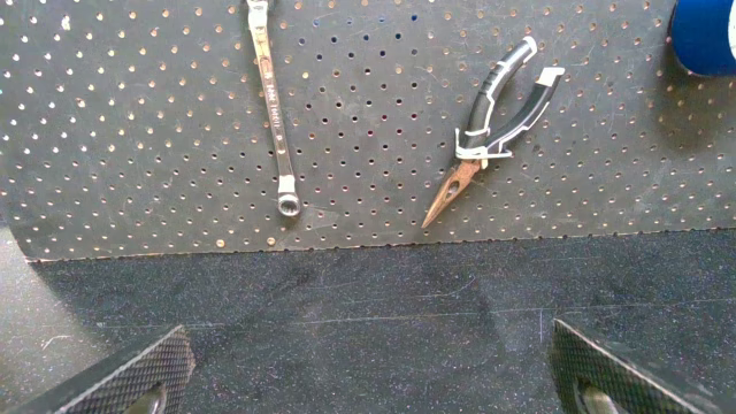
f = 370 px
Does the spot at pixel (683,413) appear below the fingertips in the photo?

Yes.

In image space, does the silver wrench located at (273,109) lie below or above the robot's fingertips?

The silver wrench located at (273,109) appears above the robot's fingertips in the picture.

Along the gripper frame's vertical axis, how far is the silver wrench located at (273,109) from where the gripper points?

Just 1.0 centimeters up.

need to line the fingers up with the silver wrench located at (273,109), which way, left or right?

My answer: left.

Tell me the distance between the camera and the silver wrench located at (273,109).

Depth: 30.7 centimeters.

